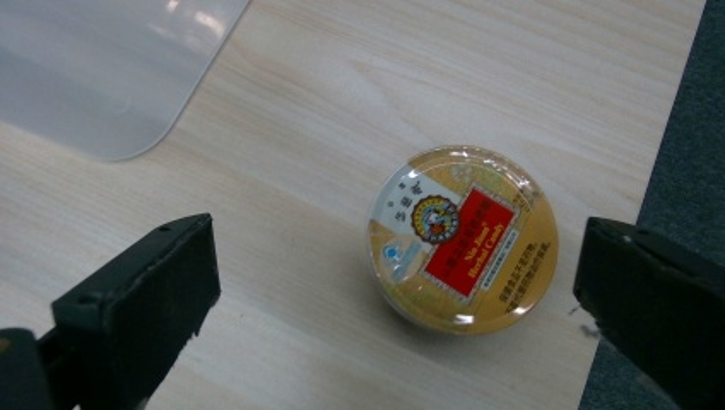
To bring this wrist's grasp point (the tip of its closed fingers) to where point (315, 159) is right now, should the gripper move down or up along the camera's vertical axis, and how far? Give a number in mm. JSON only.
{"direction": "up", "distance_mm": 26}

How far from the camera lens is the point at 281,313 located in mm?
152

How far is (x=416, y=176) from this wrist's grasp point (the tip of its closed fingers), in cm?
3.3

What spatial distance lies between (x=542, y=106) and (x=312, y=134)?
0.11 m

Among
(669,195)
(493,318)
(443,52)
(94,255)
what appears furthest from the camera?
(669,195)

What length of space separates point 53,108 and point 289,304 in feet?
0.46

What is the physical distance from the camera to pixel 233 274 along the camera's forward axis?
15.5cm

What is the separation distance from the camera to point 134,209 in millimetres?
160

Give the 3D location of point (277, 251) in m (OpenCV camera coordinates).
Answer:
(-0.035, 0.020, 0.157)

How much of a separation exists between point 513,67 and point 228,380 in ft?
0.61

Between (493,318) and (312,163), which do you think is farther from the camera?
(312,163)

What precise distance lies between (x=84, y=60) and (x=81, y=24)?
0.064ft

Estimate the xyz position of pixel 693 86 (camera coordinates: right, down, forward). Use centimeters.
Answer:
(77.7, -27.8, 86.6)

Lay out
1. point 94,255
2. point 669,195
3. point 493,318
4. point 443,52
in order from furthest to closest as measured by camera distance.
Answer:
point 669,195 > point 443,52 > point 94,255 > point 493,318

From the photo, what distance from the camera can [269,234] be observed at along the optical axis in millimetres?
158

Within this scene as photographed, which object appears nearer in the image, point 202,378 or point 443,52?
point 202,378

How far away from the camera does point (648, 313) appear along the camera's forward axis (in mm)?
69

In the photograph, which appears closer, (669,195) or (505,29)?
(505,29)

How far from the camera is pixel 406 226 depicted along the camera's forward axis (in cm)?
13.5

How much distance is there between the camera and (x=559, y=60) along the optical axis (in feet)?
0.58

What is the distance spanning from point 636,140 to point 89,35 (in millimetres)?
261

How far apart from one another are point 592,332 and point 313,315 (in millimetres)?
115

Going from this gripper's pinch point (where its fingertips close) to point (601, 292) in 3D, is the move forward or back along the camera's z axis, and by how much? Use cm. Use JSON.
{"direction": "back", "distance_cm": 3.2}

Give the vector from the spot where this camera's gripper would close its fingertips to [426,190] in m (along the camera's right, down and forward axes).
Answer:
(0.015, -0.012, 0.026)

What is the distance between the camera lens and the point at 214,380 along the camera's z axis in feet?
0.48

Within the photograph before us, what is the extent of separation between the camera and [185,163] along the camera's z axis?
0.16m

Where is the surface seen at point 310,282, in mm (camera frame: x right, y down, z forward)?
(-21, 32, 154)
